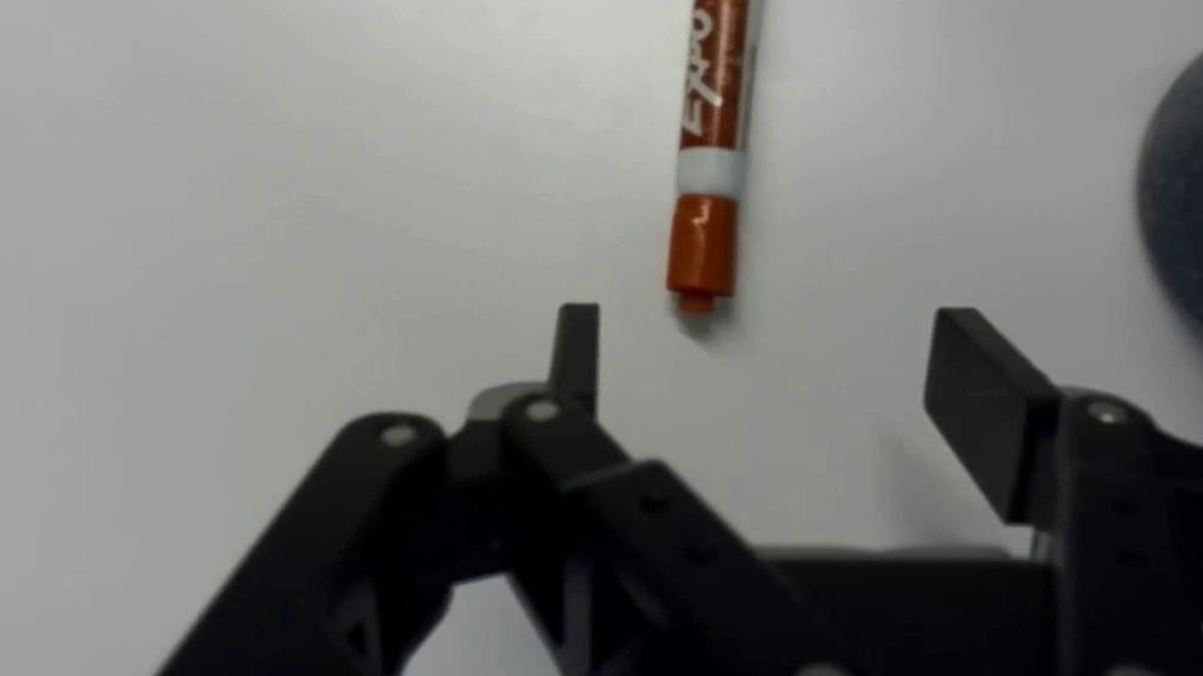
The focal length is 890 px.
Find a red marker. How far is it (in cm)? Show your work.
Location: (717, 57)
Opposite edges: (685, 82), (752, 88)
Size in the image = √((752 − 685)² + (88 − 82)²) = 67 px
Real size ≈ 1.7 cm
Depth = focal length × real size / size in the image = 890 × 1.7 / 67 = 22.6 cm
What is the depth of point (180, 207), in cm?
23.7
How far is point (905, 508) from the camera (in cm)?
21.3
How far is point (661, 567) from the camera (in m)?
0.085
